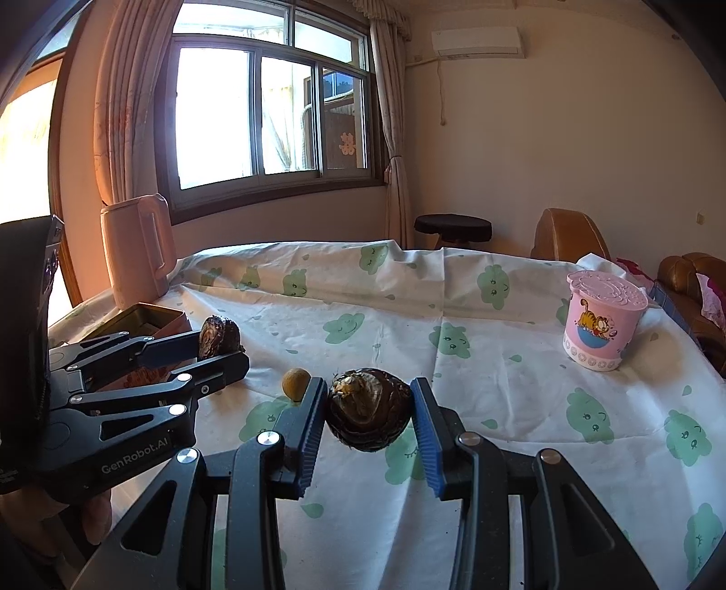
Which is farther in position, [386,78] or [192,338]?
[386,78]

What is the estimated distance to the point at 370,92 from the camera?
1.81 m

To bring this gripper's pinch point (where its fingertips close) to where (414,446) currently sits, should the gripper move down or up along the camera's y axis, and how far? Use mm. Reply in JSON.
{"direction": "down", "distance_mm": 55}

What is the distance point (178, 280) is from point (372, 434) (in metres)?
0.58

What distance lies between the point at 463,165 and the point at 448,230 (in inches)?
29.64

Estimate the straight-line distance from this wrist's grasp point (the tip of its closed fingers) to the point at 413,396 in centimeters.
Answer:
2.6

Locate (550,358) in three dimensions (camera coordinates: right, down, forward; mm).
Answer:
(196, 49, 248)

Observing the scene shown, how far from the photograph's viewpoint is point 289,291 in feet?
1.37

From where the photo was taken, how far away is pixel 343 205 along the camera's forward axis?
1917mm

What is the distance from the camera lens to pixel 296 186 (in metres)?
1.54

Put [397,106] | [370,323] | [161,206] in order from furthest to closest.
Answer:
[397,106]
[161,206]
[370,323]

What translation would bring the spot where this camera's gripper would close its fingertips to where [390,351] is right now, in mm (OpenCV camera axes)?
(24, 2, 148)

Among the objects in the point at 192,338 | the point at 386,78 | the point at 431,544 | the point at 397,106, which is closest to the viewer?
the point at 431,544

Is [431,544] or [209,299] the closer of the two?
[431,544]

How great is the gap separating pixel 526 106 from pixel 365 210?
1.67 meters

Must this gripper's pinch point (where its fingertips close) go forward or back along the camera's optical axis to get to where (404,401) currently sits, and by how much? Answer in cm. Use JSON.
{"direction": "back", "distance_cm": 2.1}

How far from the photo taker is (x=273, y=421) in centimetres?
20.0

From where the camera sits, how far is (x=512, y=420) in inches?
7.32

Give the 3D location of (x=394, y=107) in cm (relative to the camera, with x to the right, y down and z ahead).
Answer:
(23.8, -168.8, 182.9)

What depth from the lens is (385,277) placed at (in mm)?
377

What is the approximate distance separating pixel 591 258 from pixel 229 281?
0.62 metres

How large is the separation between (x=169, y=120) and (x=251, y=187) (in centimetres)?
63.5

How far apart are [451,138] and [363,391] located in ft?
8.43

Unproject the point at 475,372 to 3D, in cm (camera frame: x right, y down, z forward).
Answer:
(10.2, 5.6, 24.2)

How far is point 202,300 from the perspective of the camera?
0.41m

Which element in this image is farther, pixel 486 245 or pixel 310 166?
pixel 486 245

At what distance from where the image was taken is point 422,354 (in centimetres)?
26.9
